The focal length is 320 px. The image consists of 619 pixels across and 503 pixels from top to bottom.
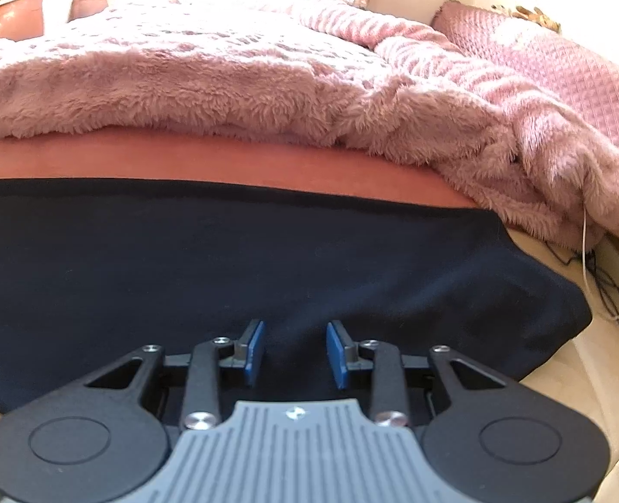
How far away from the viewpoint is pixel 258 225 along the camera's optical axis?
22.9 centimetres

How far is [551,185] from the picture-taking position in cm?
29.3

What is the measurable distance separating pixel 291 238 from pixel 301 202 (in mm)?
44

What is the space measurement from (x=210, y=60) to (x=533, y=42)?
1560mm

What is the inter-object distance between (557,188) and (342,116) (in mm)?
265

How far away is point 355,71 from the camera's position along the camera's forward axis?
1.219ft

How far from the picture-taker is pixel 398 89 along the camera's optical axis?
329 mm

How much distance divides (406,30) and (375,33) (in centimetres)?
14.7

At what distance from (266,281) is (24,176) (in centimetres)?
27.8

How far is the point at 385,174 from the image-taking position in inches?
13.72

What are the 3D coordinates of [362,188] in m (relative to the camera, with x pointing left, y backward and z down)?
(-0.055, -0.326, -0.065)

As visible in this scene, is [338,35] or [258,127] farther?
[338,35]

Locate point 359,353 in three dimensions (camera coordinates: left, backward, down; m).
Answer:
(-0.016, -0.098, 0.032)

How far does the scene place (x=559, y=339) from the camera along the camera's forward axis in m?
0.19

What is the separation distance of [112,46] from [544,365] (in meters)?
0.52

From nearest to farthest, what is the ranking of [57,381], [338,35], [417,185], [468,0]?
[57,381], [417,185], [338,35], [468,0]

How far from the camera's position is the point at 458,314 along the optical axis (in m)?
0.20

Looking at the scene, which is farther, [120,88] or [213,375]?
[120,88]

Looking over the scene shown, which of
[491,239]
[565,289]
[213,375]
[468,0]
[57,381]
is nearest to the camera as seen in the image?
[213,375]

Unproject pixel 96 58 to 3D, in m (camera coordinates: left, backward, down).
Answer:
(0.218, -0.235, -0.201)

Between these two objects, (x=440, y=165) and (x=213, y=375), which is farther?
(x=440, y=165)

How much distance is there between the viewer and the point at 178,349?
149 mm

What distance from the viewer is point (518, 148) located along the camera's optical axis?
1.075 ft
